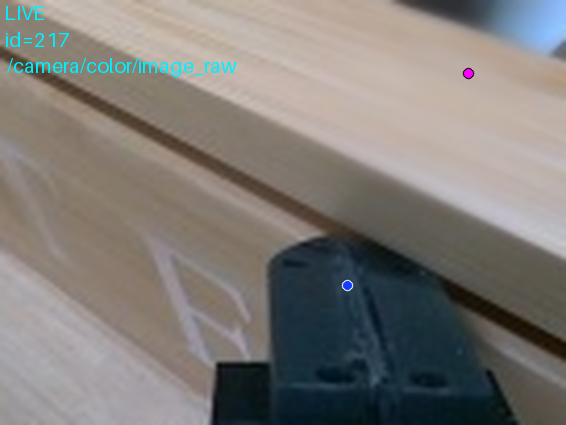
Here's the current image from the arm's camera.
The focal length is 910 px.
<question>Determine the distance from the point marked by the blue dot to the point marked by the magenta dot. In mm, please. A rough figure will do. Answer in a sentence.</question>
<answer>The distance from the point marked by the blue dot to the point marked by the magenta dot is 26 mm.</answer>
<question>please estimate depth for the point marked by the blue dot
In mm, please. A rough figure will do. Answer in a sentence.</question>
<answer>The distance from the camera to the point marked by the blue dot is 89 mm.</answer>
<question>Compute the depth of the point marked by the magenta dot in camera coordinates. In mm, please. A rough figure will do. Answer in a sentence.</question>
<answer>From the lens, the point marked by the magenta dot is about 95 mm away.</answer>
